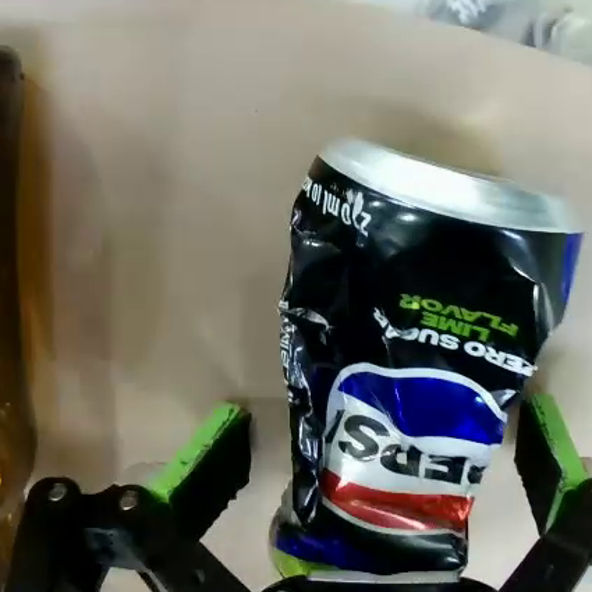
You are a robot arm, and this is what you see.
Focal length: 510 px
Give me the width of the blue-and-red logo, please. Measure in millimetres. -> 35 mm
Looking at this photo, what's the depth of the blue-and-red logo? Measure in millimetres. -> 92 mm
